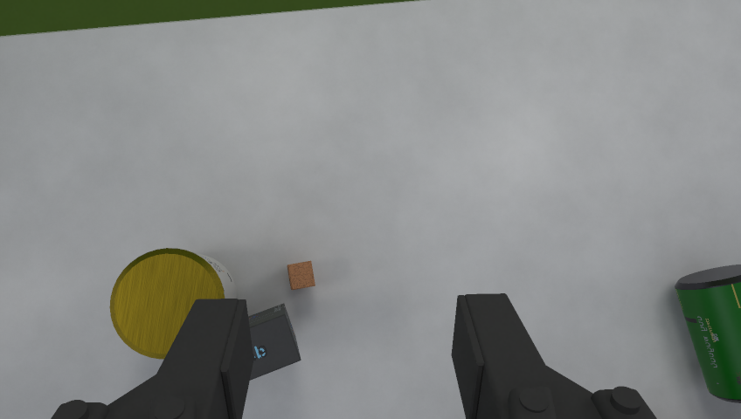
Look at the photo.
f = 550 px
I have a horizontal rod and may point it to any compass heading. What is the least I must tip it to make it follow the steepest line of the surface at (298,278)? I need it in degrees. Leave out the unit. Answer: 0
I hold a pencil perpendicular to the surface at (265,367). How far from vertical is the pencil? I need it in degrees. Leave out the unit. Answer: 1
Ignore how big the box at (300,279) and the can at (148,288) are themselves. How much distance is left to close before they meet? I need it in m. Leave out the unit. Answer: 0.046
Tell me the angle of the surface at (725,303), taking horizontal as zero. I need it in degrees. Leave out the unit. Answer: 41
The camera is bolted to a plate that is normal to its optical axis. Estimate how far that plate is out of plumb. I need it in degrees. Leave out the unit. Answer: 79
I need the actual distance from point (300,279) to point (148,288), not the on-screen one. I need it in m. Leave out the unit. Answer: 0.115
